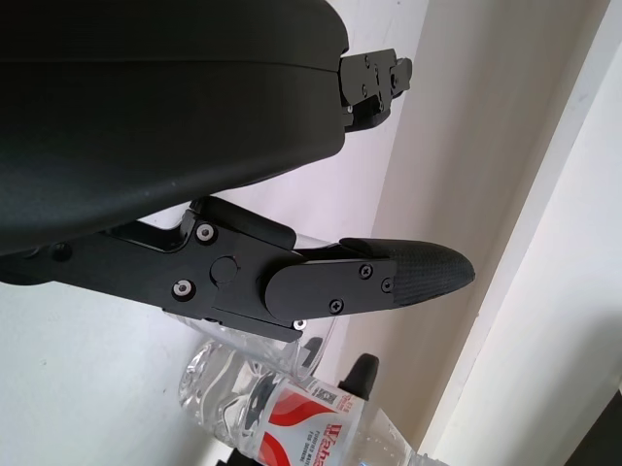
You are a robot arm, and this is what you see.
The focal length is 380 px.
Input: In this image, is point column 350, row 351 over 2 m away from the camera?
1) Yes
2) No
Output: 2
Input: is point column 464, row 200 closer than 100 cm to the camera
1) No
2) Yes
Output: 2
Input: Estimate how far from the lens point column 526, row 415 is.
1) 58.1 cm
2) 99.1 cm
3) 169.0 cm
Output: 1
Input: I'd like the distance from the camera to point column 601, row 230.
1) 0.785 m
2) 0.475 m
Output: 2
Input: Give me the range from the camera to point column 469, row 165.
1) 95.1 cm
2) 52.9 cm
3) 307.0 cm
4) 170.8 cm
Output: 2
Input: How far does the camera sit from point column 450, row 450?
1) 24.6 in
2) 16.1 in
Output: 1
